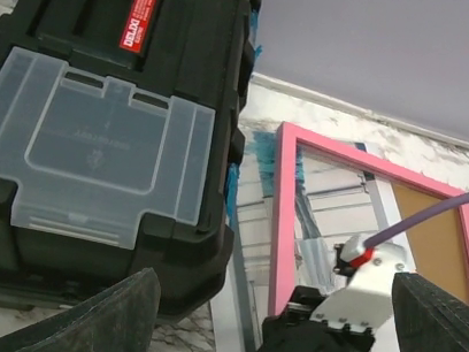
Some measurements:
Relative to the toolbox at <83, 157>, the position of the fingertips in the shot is lower.
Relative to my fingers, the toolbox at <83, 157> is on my left.
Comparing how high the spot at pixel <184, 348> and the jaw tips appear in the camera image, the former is lower.
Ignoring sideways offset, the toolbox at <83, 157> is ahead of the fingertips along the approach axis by 135 mm.
